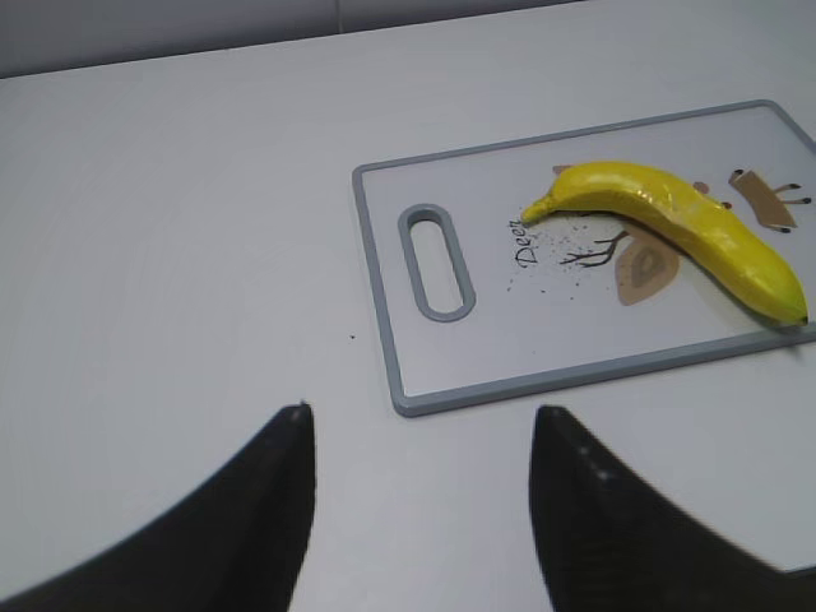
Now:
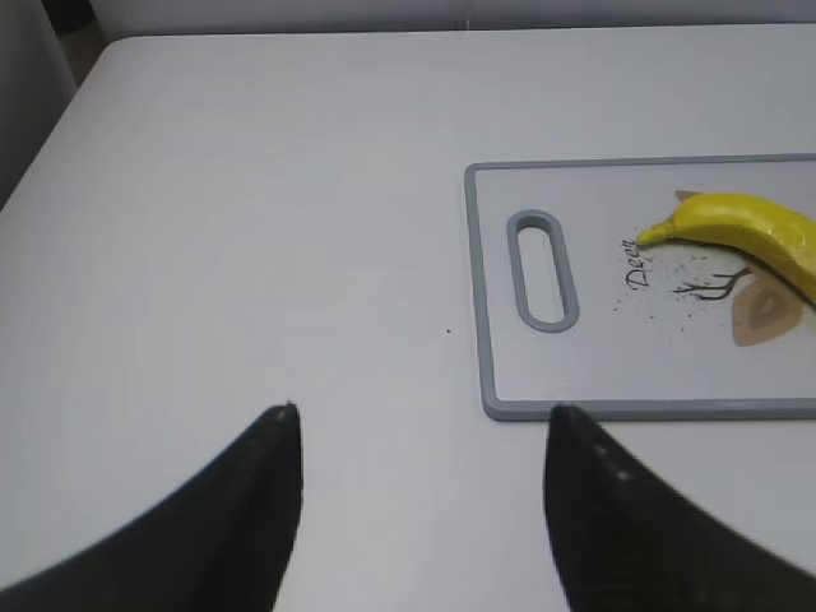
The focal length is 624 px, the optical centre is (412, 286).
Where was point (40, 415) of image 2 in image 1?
out of view
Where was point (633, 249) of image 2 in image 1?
[519, 228]
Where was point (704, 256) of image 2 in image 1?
[585, 225]
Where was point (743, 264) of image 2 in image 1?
[621, 227]
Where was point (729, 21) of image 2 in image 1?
out of view
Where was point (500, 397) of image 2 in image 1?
[407, 393]
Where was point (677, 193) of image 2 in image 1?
[554, 168]
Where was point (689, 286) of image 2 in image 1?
[574, 256]
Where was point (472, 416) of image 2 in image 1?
[385, 417]
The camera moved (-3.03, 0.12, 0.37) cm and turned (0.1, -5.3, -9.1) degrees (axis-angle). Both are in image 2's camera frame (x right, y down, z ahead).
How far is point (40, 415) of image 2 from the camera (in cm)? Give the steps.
In image 1: out of view, so can't triangulate
Depth ≈ 38.5 cm
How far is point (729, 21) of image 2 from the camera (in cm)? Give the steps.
In image 1: out of view, so can't triangulate
Depth ≈ 68.5 cm
